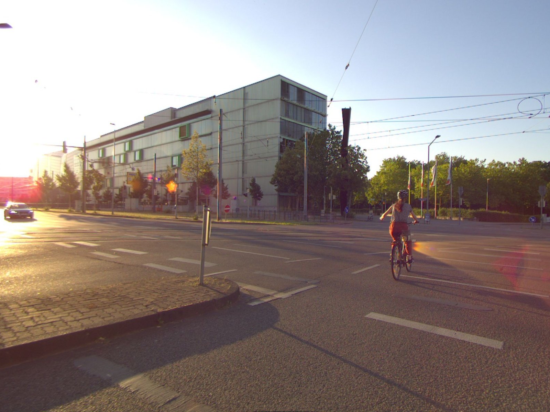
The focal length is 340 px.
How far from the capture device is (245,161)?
72002 millimetres

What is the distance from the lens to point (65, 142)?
25029 millimetres

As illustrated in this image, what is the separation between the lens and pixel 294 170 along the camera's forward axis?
52.2 m

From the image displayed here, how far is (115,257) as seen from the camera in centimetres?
803

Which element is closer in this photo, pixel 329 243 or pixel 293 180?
pixel 329 243

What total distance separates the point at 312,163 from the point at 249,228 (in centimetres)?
3954

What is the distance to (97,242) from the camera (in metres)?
10.7

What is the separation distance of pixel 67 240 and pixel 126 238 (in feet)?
5.75

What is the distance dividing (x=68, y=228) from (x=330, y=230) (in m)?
11.6

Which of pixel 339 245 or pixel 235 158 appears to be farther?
pixel 235 158

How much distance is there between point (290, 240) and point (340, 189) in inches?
1901

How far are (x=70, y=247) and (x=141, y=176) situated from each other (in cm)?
5227

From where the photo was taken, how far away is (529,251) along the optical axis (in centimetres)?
915

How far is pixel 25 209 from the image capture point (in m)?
33.3

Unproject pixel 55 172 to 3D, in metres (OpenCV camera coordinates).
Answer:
(-32.16, -4.77, 50.86)

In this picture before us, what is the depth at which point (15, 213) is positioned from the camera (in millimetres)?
33252

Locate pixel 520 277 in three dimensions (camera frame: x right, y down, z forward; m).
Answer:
(4.50, 1.26, 6.03)

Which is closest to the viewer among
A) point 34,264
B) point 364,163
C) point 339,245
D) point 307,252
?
point 34,264

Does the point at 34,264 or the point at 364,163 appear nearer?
the point at 34,264

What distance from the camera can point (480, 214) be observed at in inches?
2018

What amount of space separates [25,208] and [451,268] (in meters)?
38.4

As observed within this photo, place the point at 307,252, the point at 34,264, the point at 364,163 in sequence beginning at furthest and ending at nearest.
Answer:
the point at 364,163, the point at 307,252, the point at 34,264

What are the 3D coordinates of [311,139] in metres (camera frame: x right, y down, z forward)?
(6.74, -11.64, 61.89)
